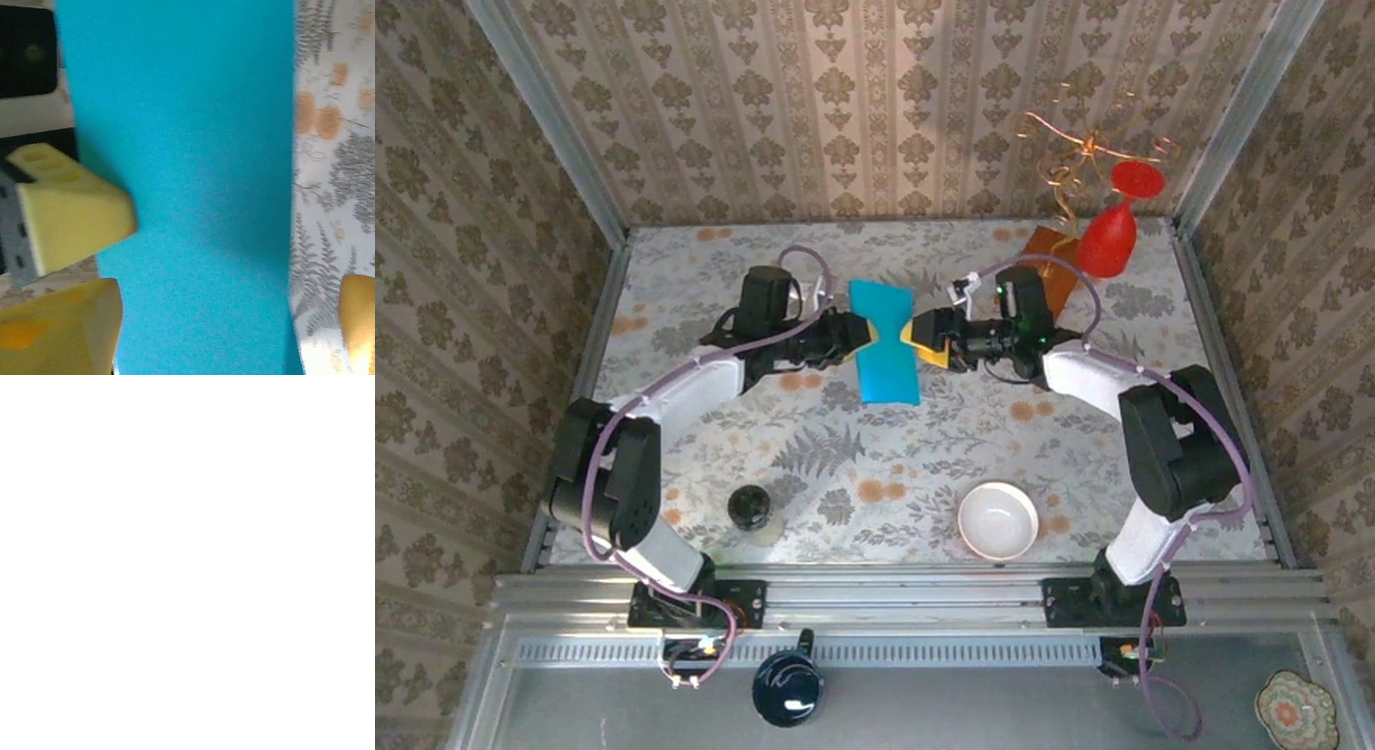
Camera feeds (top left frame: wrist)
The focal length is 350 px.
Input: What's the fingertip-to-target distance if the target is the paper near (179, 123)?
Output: 1.9 in.
